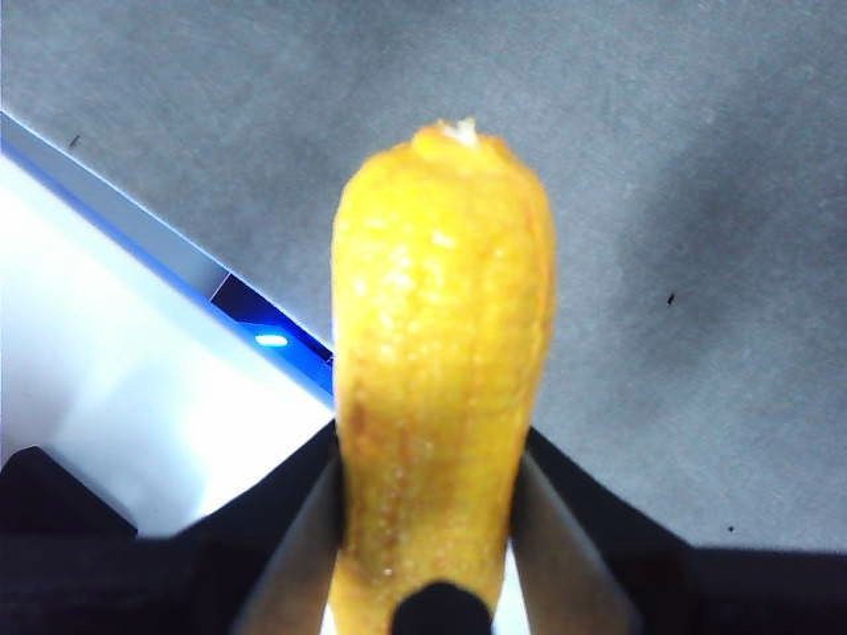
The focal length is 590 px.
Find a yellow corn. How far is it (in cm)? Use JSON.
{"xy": [441, 384], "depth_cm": 9.5}
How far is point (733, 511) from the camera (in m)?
0.320
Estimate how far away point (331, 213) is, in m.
0.337
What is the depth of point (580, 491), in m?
0.096
